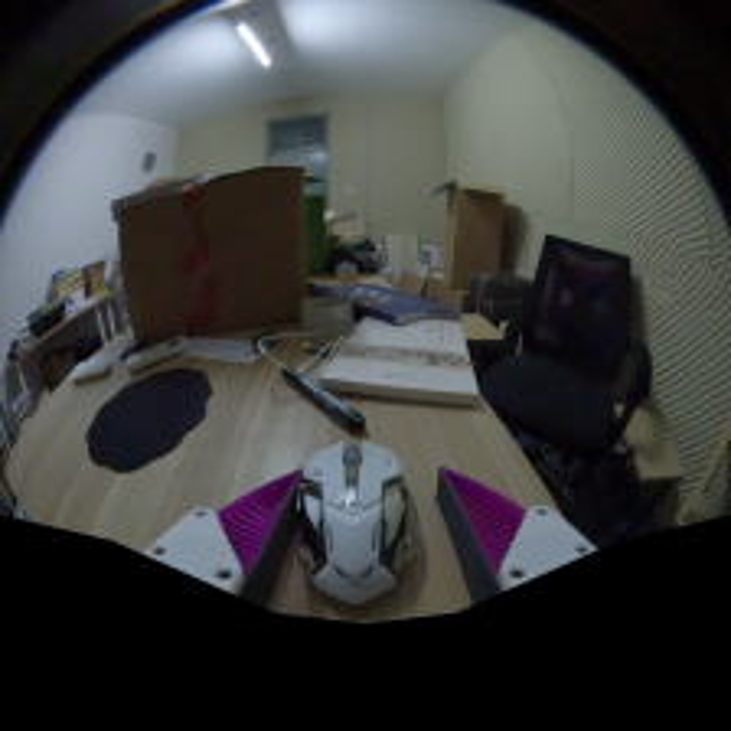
[INFO] pixel [249, 164] or pixel [200, 445] nearer camera: Pixel [200, 445].
[INFO] pixel [562, 318] observed depth: 0.95 meters.
[INFO] lens-to-pixel [177, 203] distance: 0.38 meters.
[INFO] d(pixel [200, 445], pixel [533, 177]): 2.21 meters.
